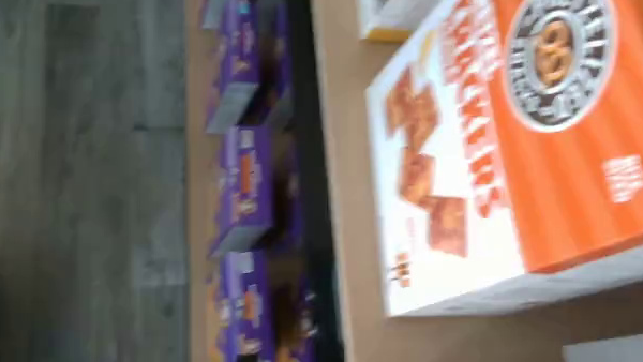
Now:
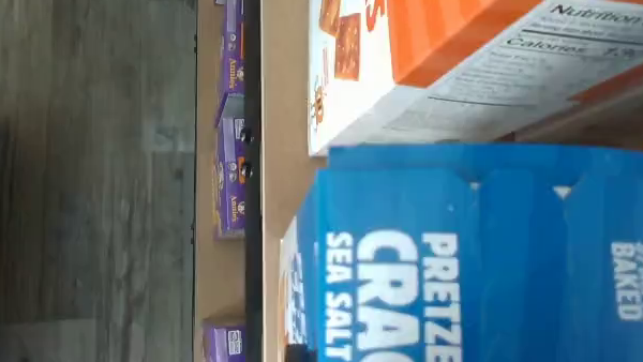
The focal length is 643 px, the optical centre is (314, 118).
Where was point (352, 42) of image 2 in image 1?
[455, 222]
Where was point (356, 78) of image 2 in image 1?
[463, 255]
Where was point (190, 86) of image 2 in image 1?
[178, 216]
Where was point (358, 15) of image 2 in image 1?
[462, 199]
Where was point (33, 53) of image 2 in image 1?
[20, 190]
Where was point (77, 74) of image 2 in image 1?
[65, 210]
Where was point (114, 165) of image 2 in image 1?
[102, 303]
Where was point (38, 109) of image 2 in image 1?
[24, 249]
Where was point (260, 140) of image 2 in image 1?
[337, 301]
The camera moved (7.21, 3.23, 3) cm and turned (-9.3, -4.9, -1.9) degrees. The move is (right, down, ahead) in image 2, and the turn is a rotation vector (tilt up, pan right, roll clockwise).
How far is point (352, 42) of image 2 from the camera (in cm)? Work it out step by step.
In image 1: (455, 222)
Lens distortion: small
With the camera's turn undone = (455, 222) rotated by (9.3, 4.9, 1.9) degrees = (510, 123)
Shift in x = 510 - 352 = 158 px
Pixels from centre = 510 - 314 = 196 px
Depth = (focal length * move right - pixels from centre * move ahead) / shift = (643 * 7.21 - 196 * 3) / 158 = (4636.03 - 588) / 158 = 4048.03 / 158 = 25.6 cm
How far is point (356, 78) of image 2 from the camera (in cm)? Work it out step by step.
In image 1: (463, 255)
Lens distortion: small
With the camera's turn undone = (463, 255) rotated by (9.3, 4.9, 1.9) degrees = (515, 156)
Shift in x = 515 - 356 = 159 px
Pixels from centre = 515 - 314 = 201 px
Depth = (focal length * move right - pixels from centre * move ahead) / shift = (643 * 7.21 - 201 * 3) / 159 = (4636.03 - 603) / 159 = 4033.03 / 159 = 25.4 cm
